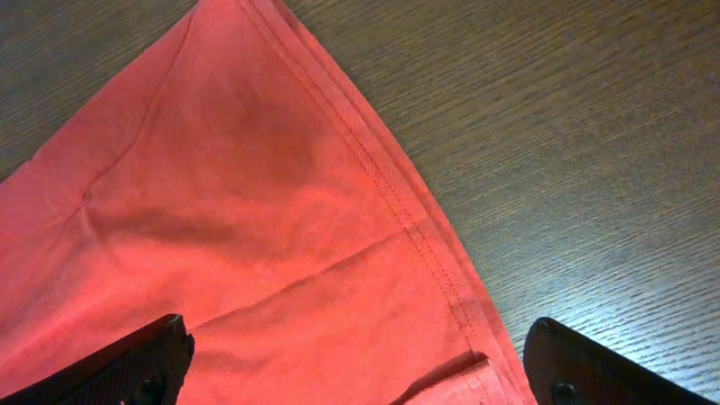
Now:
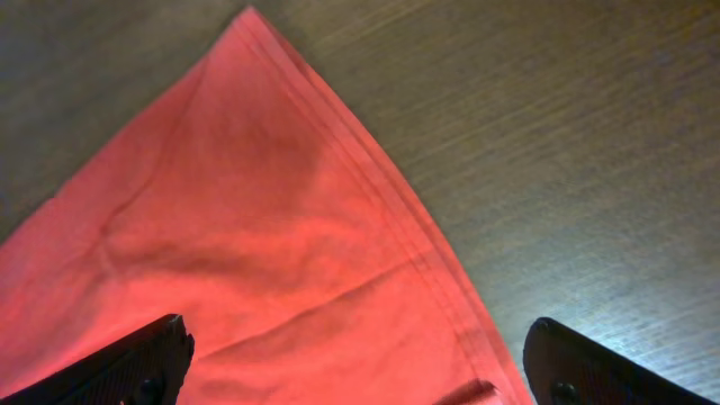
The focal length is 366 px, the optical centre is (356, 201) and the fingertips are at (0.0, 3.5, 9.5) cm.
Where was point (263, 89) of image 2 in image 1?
[253, 48]
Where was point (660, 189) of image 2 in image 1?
[659, 155]
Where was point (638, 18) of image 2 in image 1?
out of view
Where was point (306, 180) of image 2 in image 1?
[297, 145]
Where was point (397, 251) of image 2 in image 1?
[391, 220]
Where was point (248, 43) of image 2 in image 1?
out of view
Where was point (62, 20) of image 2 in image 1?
out of view
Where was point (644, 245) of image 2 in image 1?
[640, 213]
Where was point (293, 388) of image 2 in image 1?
[284, 359]
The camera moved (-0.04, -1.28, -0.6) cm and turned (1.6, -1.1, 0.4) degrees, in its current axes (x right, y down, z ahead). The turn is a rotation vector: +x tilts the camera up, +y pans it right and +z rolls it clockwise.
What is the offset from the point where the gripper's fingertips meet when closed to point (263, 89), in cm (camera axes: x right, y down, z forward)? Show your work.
Match in image 1: (253, 48)
Lens distortion: small
Without the rotation = (253, 48) rotated by (-1.6, 1.1, -0.4) degrees = (261, 61)
Disparity in y = 61 - 89 = -28 px
Pixels from centre = 61 - 201 = -140 px
Depth = (focal length * move down - pixels from centre * move ahead) / disparity = (366 * (-1.28) - (-140) * (-0.6)) / (-28) = (-468.48 - 84) / (-28) = -552.48 / (-28) = 19.7 cm
Right of the camera = (x - centre x) * depth / focal length = (263 - 356) * 19.7 / 366 = -5.0 cm
Down from the camera = (y - centre y) * depth / focal length = (89 - 201) * 19.7 / 366 = -6.0 cm
From the fingertips = (right, down, depth) - fingertips = (-5.0, -6.0, 19.7) - (0.0, 3.5, 9.5) = (-5.0, -9.5, 10.2) cm
Is that point where the fingertips would close? no
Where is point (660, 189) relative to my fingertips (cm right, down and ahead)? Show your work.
Match in image 1: (659, 155)
Lens distortion: small
Without the rotation = (659, 155) rotated by (-1.6, 1.1, -0.4) degrees = (670, 163)
Disparity in y = 163 - 189 = -26 px
Pixels from centre = 163 - 201 = -38 px
Depth = (focal length * move down - pixels from centre * move ahead) / disparity = (366 * (-1.28) - (-38) * (-0.6)) / (-26) = (-468.48 - 22.8) / (-26) = -491.28 / (-26) = 18.9 cm
Right of the camera ≈ 15.9 cm
Down from the camera ≈ -0.6 cm
From the fingertips = (right, down, depth) - fingertips = (15.9, -0.6, 18.9) - (0.0, 3.5, 9.5) = (15.9, -4.1, 9.4) cm
Is that point where the fingertips would close? no
